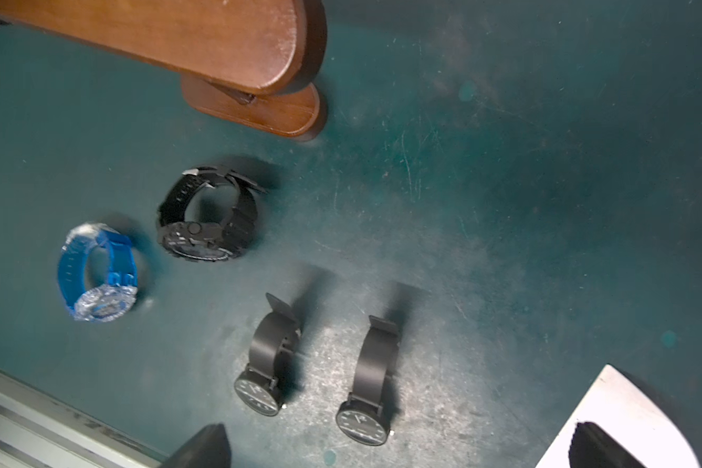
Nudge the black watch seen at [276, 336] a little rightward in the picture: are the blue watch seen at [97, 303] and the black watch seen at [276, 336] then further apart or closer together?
Further apart
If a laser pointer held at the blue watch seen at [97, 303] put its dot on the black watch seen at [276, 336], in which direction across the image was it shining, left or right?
Right
